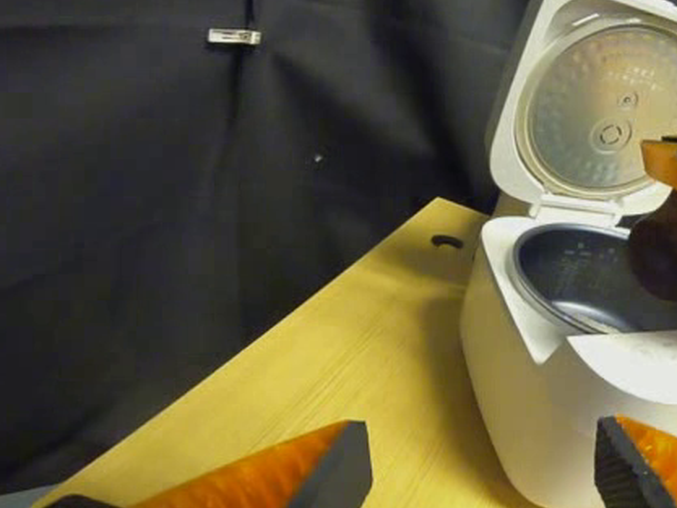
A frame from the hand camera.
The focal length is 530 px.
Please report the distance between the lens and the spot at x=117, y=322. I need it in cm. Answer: 89.9
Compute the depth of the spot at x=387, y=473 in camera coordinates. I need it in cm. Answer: 37.4
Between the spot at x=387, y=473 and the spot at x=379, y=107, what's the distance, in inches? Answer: 27.4
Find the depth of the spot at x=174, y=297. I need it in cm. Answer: 100.5
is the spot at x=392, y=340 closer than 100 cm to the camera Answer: Yes.
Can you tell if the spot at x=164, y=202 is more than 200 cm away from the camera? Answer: No.
